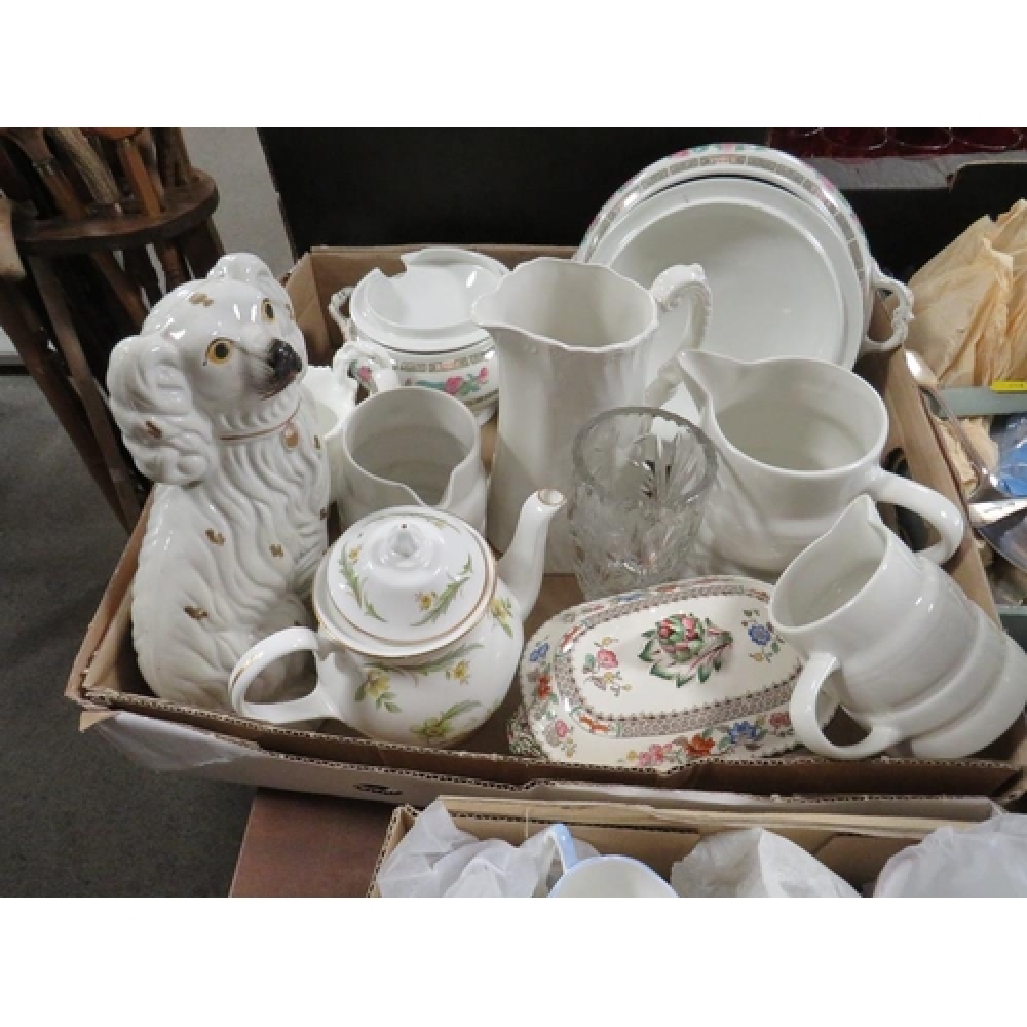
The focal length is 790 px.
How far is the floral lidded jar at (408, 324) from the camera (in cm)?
81.2
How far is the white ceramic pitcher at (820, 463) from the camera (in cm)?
62.9
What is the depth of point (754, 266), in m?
0.773
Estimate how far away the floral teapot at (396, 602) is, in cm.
53.2
